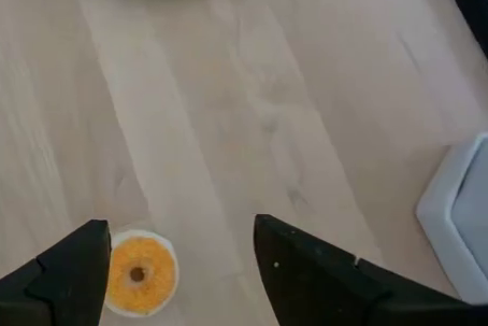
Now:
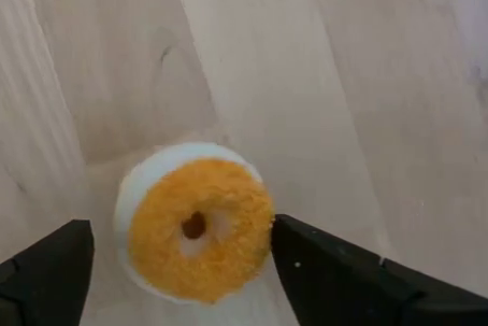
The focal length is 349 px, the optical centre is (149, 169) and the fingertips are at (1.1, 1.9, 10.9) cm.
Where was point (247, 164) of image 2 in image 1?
[161, 239]
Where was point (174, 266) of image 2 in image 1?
[122, 292]
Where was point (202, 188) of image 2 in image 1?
[138, 252]
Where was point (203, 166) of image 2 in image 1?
[136, 240]
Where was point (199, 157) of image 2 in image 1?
[137, 236]
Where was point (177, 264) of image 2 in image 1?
[124, 289]
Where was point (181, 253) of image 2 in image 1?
[125, 286]
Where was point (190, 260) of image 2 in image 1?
[131, 290]
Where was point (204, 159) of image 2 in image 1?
[140, 237]
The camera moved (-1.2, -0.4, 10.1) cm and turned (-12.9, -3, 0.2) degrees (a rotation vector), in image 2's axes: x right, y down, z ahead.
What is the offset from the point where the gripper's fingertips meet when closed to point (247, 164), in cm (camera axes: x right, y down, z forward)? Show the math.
Match in image 1: (161, 239)
Lens distortion: small
Without the rotation = (161, 239) rotated by (12.9, 3, -0.2) degrees = (179, 160)
Parallax in x = 179 - 247 = -68 px
Pixels from centre = 179 - 149 = 30 px
Depth = (focal length * move right - pixels from centre * move ahead) / parallax = (349 * (-1.2) - 30 * 10.1) / (-68) = (-418.8 - 303) / (-68) = -721.8 / (-68) = 10.6 cm
Right of the camera = (x - centre x) * depth / focal length = (247 - 149) * 10.6 / 349 = 3.0 cm
Down from the camera = (y - centre y) * depth / focal length = (164 - 169) * 10.6 / 349 = -0.2 cm
From the fingertips = (right, down, depth) - fingertips = (3.0, -0.2, 10.6) - (1.1, 1.9, 10.9) = (1.9, -2.1, -0.3) cm
If I closed now, would that point be between the fingertips? no
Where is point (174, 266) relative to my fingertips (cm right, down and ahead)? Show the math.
Match in image 1: (122, 292)
Lens distortion: small
Without the rotation = (122, 292) rotated by (12.9, 3, -0.2) degrees = (142, 209)
Parallax in y = 209 - 266 = -57 px
Pixels from centre = 209 - 169 = 40 px
Depth = (focal length * move down - pixels from centre * move ahead) / parallax = (349 * (-0.4) - 40 * 10.1) / (-57) = (-139.6 - 404) / (-57) = -543.6 / (-57) = 9.5 cm
Right of the camera = (x - centre x) * depth / focal length = (174 - 149) * 9.5 / 349 = 0.7 cm
Down from the camera = (y - centre y) * depth / focal length = (266 - 169) * 9.5 / 349 = 2.6 cm
From the fingertips = (right, down, depth) - fingertips = (0.7, 2.6, 9.5) - (1.1, 1.9, 10.9) = (-0.4, 0.7, -1.4) cm
If I closed now, would that point be between the fingertips? yes
